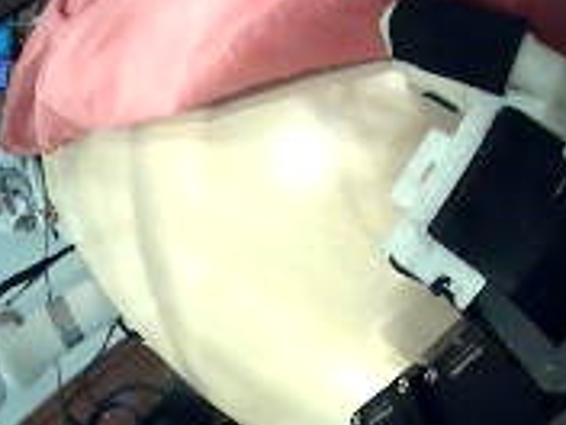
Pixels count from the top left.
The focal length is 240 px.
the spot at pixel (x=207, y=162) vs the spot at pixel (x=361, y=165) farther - the spot at pixel (x=207, y=162)
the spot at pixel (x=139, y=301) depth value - 248 mm
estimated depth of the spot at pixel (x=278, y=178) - 91 mm
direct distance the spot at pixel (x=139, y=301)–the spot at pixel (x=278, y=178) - 251 mm
